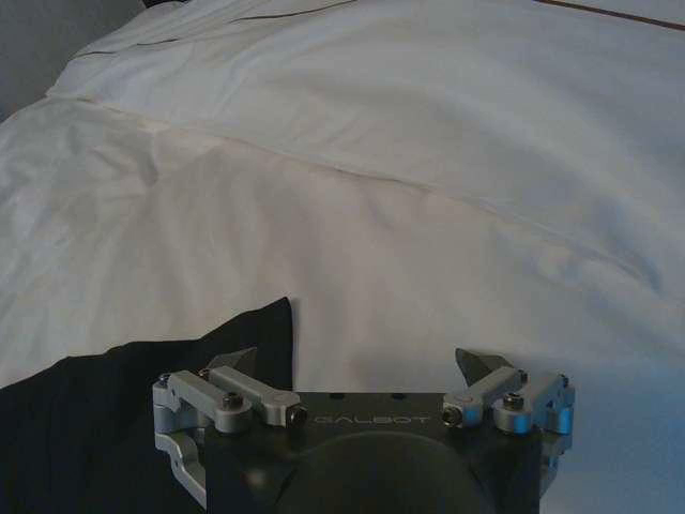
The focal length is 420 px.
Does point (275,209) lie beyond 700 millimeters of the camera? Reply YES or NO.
NO
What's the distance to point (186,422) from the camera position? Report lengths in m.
0.151 meters
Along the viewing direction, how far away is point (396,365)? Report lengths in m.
0.230 meters
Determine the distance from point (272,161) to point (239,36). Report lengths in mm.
177 millimeters
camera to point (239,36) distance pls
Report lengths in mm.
491 millimeters
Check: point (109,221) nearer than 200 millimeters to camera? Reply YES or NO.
NO
